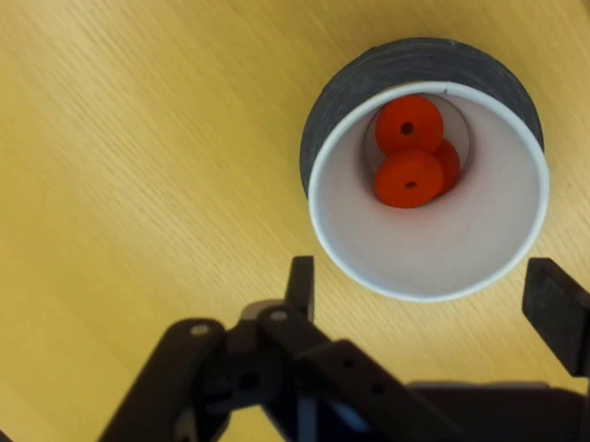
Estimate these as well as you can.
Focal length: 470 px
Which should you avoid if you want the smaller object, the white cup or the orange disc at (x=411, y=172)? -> the white cup
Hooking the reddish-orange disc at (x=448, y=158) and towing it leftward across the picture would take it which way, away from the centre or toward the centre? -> toward the centre
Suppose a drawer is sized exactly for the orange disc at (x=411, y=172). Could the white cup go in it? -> no
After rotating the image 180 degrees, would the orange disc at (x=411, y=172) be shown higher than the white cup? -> no
